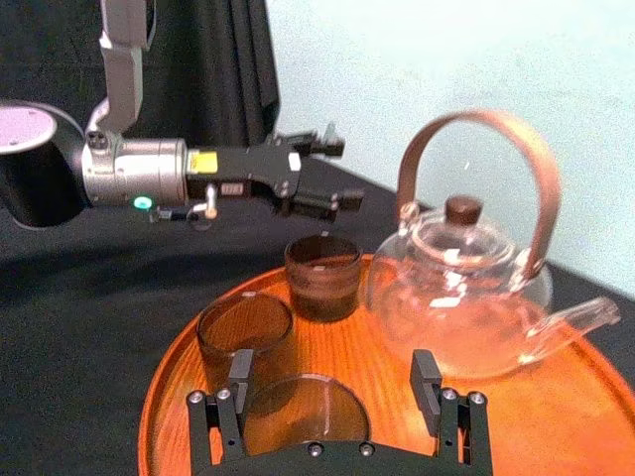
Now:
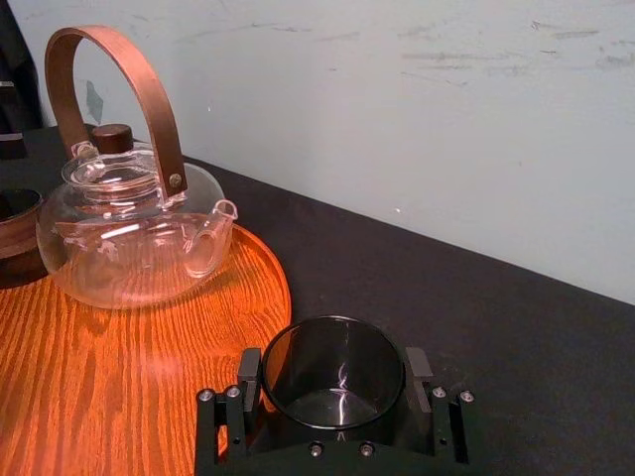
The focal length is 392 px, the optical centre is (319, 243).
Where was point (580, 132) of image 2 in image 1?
out of view
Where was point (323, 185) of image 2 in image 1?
[610, 269]
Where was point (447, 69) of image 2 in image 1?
out of view
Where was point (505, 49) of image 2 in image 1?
out of view
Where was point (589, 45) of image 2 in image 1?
out of view
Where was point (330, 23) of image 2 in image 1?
out of view
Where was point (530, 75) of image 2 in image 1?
out of view
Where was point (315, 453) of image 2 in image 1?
on the gripper
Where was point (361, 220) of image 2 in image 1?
out of view
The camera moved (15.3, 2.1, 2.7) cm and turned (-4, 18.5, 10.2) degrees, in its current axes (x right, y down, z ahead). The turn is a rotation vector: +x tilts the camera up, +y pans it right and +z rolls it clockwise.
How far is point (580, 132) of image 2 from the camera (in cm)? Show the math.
In image 1: out of view, so can't triangulate
Estimated depth ~ 27.6 cm
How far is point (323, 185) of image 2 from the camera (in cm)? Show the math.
In image 1: (610, 269)
Lens distortion: small
Without the rotation = (610, 269) rotated by (4, -18.5, -10.2) degrees = (446, 206)
Parallax in x = 446 - 323 = 123 px
Pixels from centre = 446 - 319 = 127 px
Depth = (focal length * move right - pixels from centre * move ahead) / parallax = (392 * 15.3 - 127 * 2.7) / 123 = (5997.6 - 342.9) / 123 = 5654.7 / 123 = 46.0 cm
